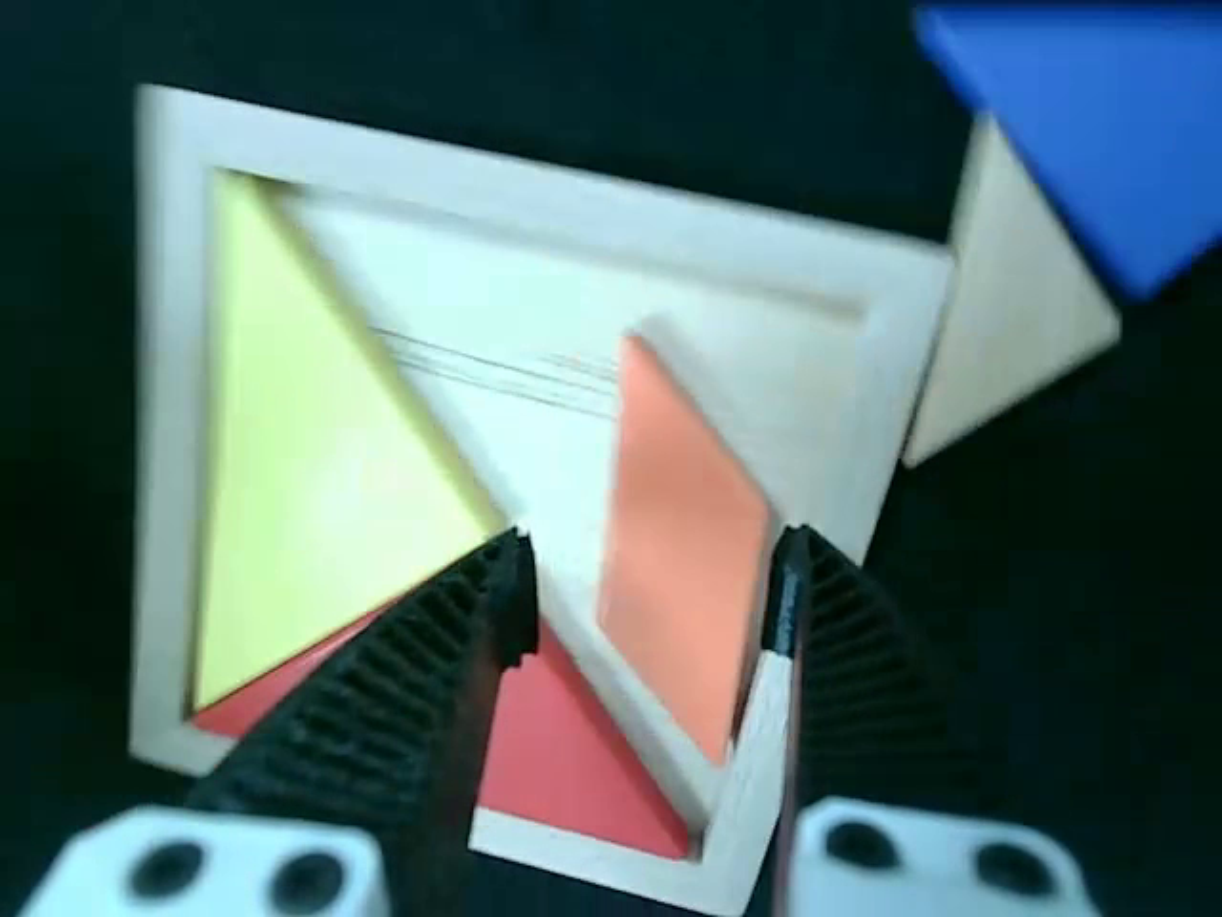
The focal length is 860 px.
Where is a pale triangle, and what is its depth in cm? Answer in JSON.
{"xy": [1014, 318], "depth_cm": 12.8}
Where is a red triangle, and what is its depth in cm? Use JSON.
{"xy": [566, 747], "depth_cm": 15.8}
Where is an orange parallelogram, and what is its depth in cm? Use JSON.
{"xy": [678, 533], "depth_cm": 14.8}
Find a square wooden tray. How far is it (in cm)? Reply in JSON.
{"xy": [554, 199], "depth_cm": 13.4}
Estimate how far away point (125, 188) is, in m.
0.148
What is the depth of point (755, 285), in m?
0.133
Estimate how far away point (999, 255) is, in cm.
12.6
